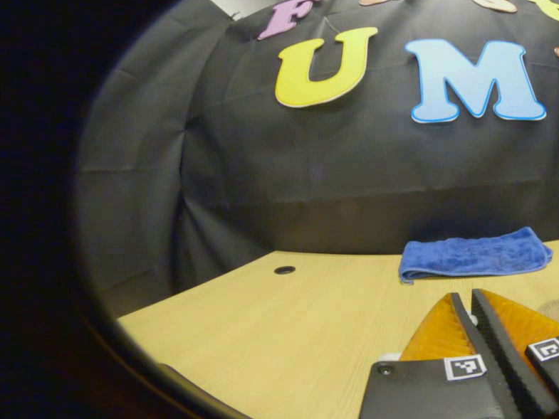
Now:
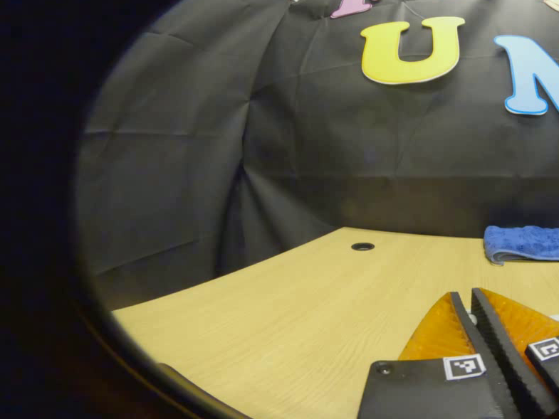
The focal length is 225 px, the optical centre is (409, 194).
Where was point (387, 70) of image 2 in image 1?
[297, 92]
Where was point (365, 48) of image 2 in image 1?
[280, 70]
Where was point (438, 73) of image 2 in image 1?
[343, 90]
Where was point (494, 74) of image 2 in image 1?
[404, 83]
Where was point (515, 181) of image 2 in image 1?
[429, 193]
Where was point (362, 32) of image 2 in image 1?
[280, 53]
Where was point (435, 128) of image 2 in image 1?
[342, 147]
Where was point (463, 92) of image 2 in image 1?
[371, 106]
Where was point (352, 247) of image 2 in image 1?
[275, 271]
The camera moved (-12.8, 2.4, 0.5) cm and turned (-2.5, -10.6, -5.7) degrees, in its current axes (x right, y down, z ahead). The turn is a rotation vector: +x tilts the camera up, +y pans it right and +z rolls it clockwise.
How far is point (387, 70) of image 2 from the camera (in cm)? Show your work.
Same point in image 1: (297, 92)
Lens distortion: too large to triangulate
Estimated depth ≈ 59.6 cm
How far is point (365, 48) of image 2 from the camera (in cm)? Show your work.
Same point in image 1: (280, 70)
Lens distortion: too large to triangulate
Estimated depth ≈ 61.2 cm
